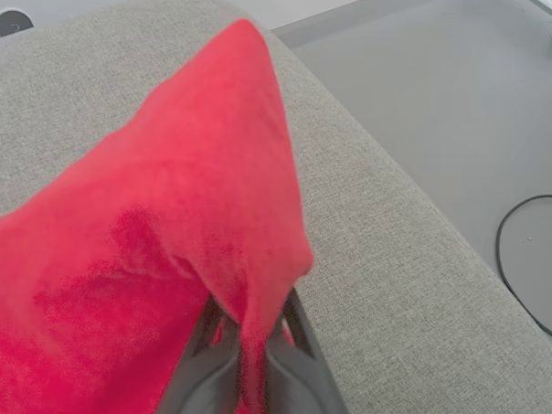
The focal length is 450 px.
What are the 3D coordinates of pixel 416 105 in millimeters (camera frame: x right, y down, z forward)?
(263, -189, 866)

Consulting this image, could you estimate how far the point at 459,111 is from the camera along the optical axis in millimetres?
854

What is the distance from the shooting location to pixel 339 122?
339 millimetres

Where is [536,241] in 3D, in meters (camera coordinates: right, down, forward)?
(0.394, 0.053, 0.706)

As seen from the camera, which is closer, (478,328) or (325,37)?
(478,328)

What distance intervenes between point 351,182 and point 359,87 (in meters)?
0.640

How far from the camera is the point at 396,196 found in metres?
0.295

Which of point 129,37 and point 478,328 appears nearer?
point 478,328

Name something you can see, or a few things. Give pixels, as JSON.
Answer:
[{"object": "garment", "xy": [74, 292]}]

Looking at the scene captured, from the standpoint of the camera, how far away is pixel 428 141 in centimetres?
81.7

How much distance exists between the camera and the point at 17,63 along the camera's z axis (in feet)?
1.094

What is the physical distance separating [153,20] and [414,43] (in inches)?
28.59

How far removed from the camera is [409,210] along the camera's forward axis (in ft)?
0.947

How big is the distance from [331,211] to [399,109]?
2.085 feet

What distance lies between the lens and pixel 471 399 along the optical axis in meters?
0.227

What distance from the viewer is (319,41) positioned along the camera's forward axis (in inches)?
38.16

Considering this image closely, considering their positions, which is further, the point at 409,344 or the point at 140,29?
the point at 140,29

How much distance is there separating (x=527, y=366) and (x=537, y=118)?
0.735m
